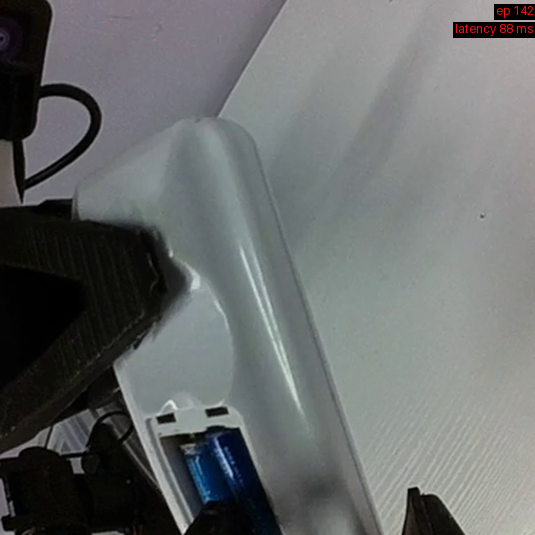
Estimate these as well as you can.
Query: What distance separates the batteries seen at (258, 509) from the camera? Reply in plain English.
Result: Looking through the camera, the batteries seen at (258, 509) are about 0.089m away.
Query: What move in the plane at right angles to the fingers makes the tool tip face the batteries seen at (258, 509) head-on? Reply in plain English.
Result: The end effector points straight at the batteries seen at (258, 509) after shifting 0.012m to the left and 0.006m up.
